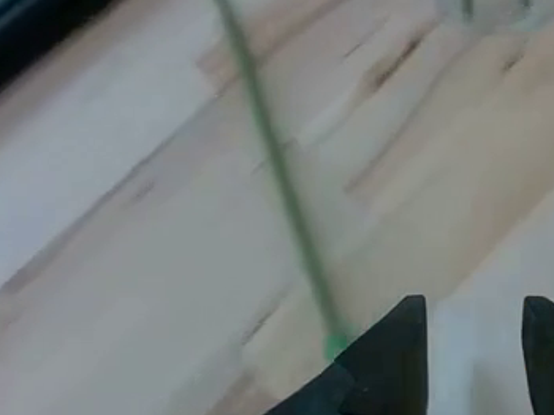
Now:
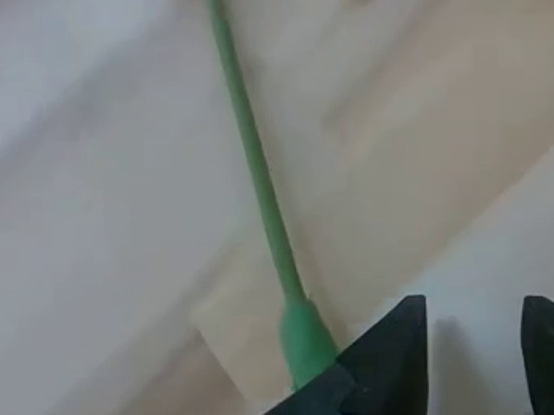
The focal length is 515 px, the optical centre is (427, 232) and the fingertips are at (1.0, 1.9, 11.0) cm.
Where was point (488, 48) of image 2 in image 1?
[481, 125]
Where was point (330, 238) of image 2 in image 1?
[360, 280]
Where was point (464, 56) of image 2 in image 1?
[462, 132]
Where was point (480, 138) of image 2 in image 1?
[479, 197]
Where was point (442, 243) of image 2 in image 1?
[454, 280]
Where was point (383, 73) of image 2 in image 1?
[396, 147]
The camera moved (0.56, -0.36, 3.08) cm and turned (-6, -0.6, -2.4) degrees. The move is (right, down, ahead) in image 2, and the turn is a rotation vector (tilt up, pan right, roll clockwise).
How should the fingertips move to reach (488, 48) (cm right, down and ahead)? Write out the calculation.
In image 1: (481, 125)
Lens distortion: small
Corrected for the turn = (481, 125) rotated by (6, 0.6, 2.4) degrees = (494, 70)
Parallax in y = 70 - 48 = 22 px
Pixels from centre = 70 - 232 = -162 px
Depth = (focal length * move down - pixels from centre * move ahead) / parallax = (515 * (-0.36) - (-162) * 3.08) / 22 = (-185.4 - (-498.96)) / 22 = 313.56 / 22 = 14.3 cm
Right of the camera = (x - centre x) * depth / focal length = (488 - 427) * 14.3 / 515 = 1.7 cm
Down from the camera = (y - centre y) * depth / focal length = (48 - 232) * 14.3 / 515 = -5.1 cm
Offset = (right, down, depth) - fingertips = (1.7, -5.1, 14.3) - (1.0, 1.9, 11.0) = (0.7, -7.0, 3.3) cm
Between the fingers? no
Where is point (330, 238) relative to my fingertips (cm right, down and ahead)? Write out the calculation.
In image 1: (360, 280)
Lens distortion: small
Corrected for the turn = (360, 280) rotated by (6, 0.6, 2.4) degrees = (365, 223)
Parallax in x = 365 - 330 = 35 px
Pixels from centre = 365 - 427 = -62 px
Depth = (focal length * move right - pixels from centre * move ahead) / parallax = (515 * 0.56 - (-62) * 3.08) / 35 = (288.4 - (-190.96)) / 35 = 479.36 / 35 = 13.7 cm
Right of the camera = (x - centre x) * depth / focal length = (330 - 427) * 13.7 / 515 = -2.6 cm
Down from the camera = (y - centre y) * depth / focal length = (238 - 232) * 13.7 / 515 = 0.2 cm
Offset = (right, down, depth) - fingertips = (-2.6, 0.2, 13.7) - (1.0, 1.9, 11.0) = (-3.6, -1.7, 2.7) cm
Between the fingers? no
